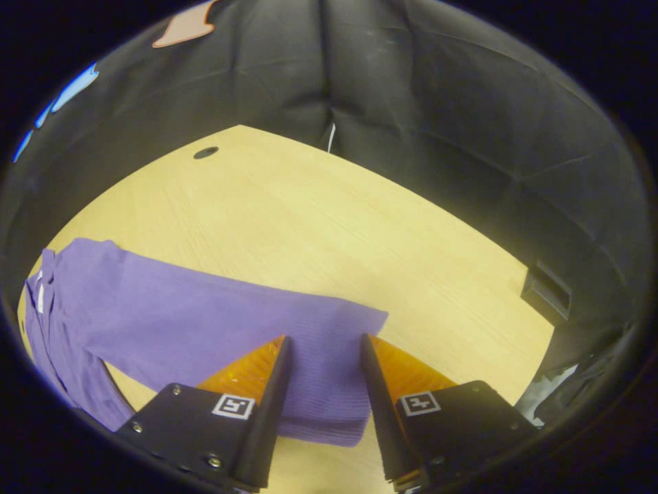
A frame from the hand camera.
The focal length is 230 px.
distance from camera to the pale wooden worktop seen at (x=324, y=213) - 23.4 cm
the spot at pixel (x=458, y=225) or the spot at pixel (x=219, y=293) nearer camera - the spot at pixel (x=219, y=293)
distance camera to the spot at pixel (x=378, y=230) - 21.8 cm
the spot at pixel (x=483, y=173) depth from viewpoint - 34.8 cm
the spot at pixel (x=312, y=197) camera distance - 25.1 cm
